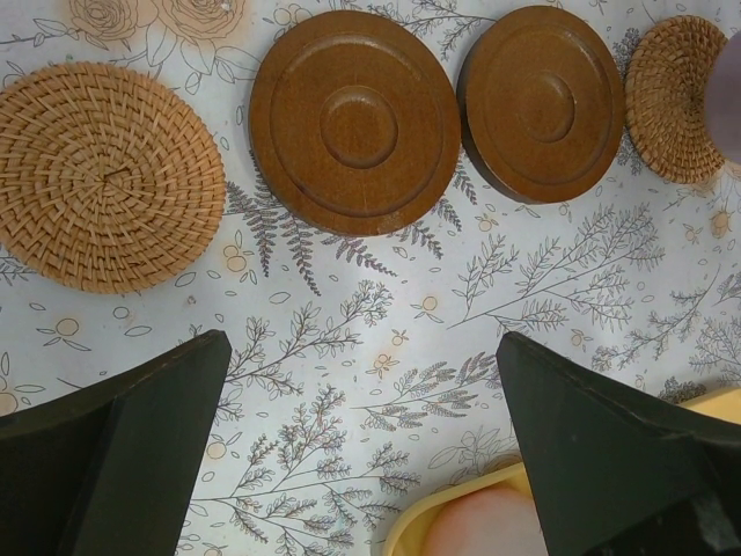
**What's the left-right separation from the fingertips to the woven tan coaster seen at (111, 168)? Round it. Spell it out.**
Left four inches

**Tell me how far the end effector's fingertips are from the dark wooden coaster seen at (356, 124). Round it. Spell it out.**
Five inches

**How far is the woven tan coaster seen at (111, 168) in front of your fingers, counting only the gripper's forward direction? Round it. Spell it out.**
Three inches

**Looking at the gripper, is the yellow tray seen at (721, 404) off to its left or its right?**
Right

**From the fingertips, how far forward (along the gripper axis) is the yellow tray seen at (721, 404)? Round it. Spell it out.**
Two inches

